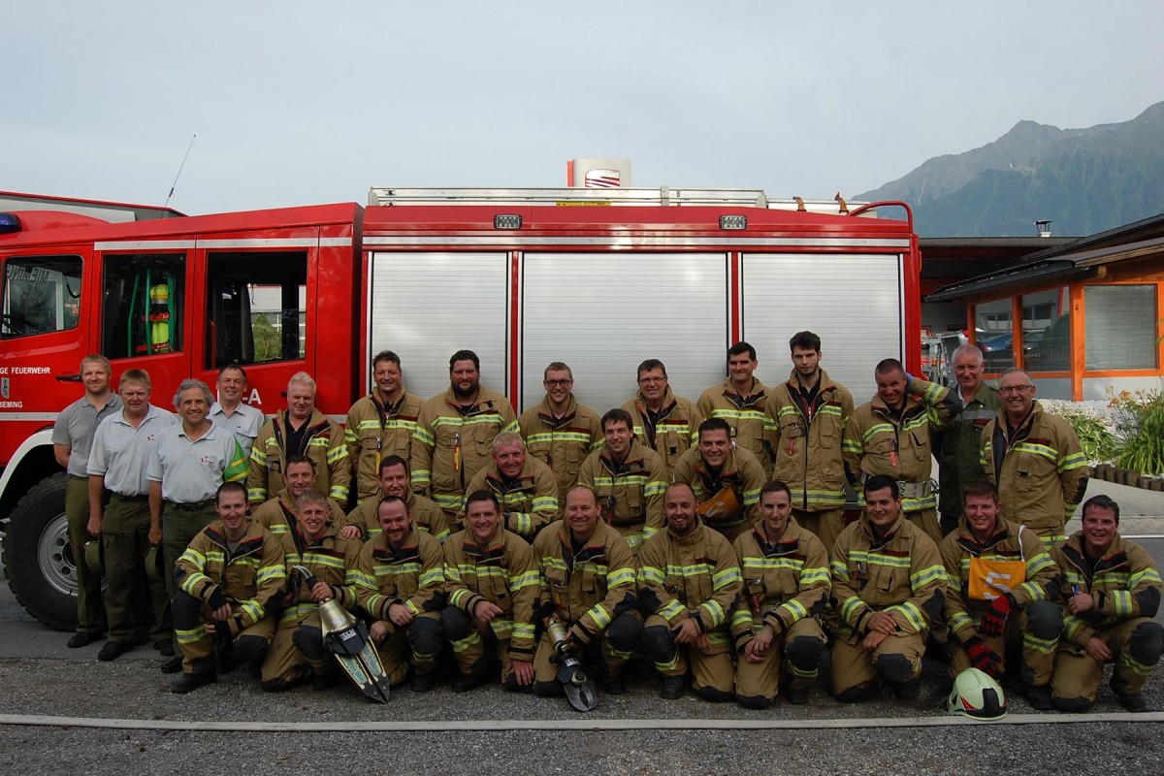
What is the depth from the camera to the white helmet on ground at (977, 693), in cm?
410.9
